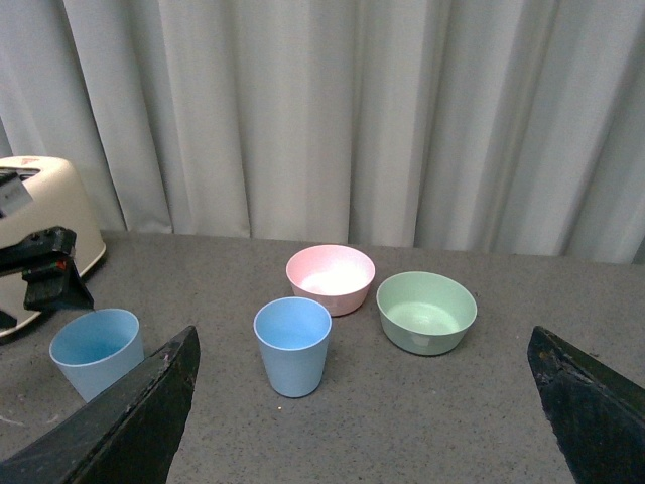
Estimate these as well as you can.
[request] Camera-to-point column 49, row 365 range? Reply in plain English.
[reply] That's 45.6cm.
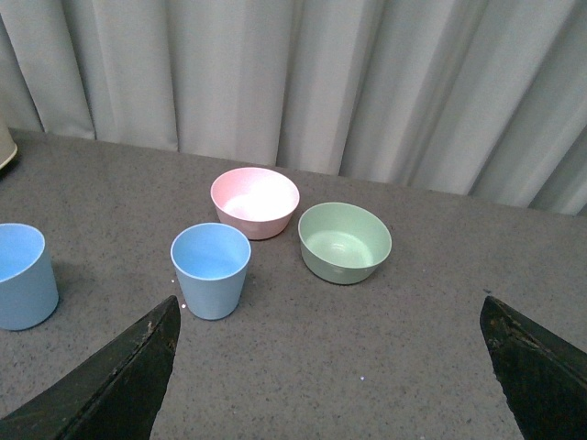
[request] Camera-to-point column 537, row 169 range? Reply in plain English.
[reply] That's 62.0cm.
